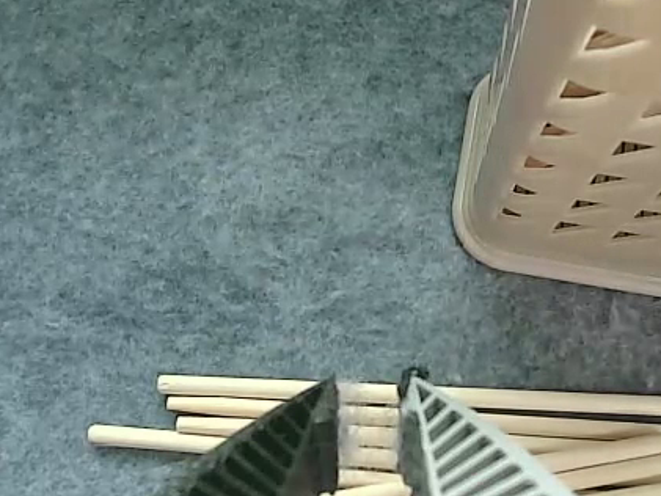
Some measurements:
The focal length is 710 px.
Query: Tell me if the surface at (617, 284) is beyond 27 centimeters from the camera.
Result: no
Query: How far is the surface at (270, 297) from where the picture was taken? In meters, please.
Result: 0.221 meters
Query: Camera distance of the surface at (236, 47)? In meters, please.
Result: 0.255 meters
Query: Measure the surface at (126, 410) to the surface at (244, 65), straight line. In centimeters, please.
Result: 12.3 centimeters
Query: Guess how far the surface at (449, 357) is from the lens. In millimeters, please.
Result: 212 millimeters
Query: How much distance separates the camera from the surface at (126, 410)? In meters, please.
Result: 0.210 meters
